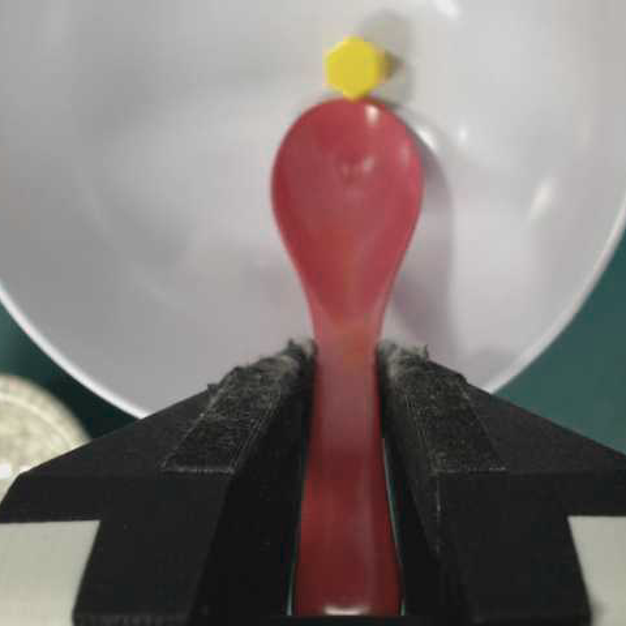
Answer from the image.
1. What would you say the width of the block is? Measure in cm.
1.6 centimeters.
